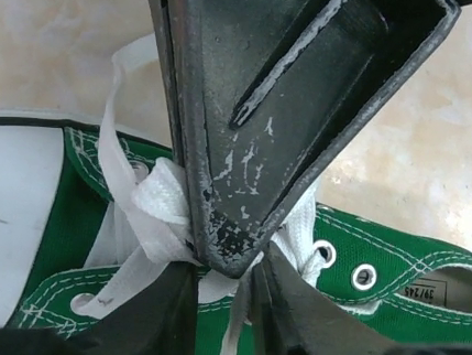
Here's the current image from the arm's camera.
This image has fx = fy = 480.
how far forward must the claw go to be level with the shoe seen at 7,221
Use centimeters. 0.9 cm forward.
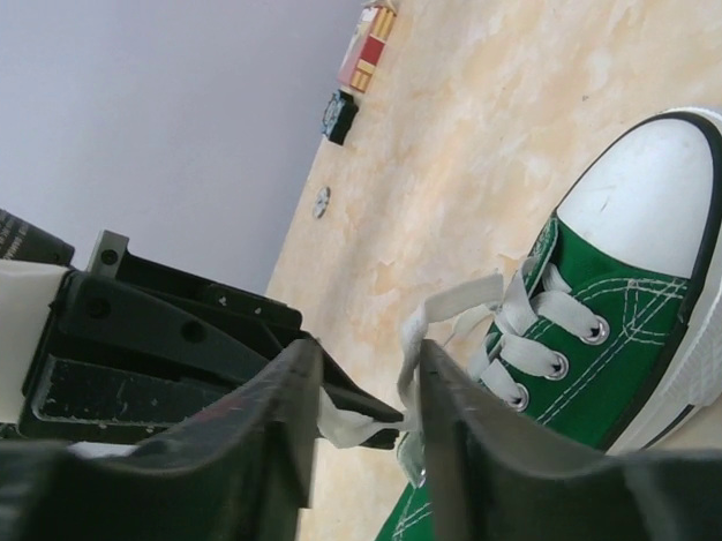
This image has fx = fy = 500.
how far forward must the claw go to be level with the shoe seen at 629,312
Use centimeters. 1.2 cm forward.
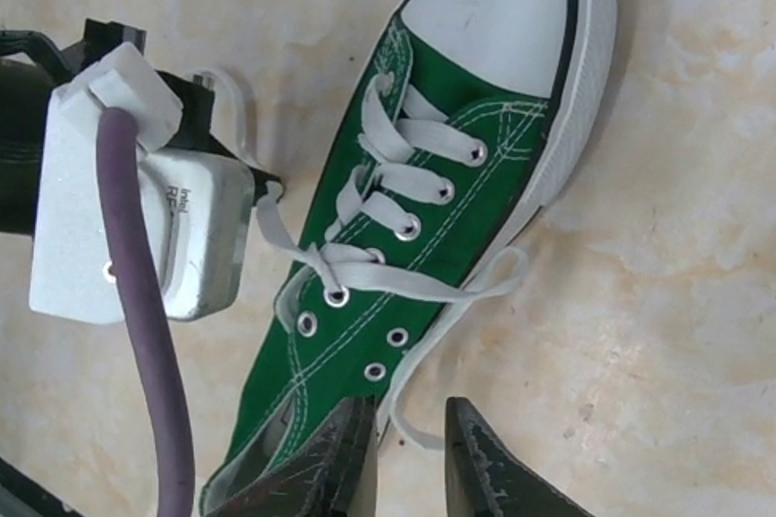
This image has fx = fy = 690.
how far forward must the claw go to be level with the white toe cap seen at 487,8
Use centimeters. 15.0 cm forward.
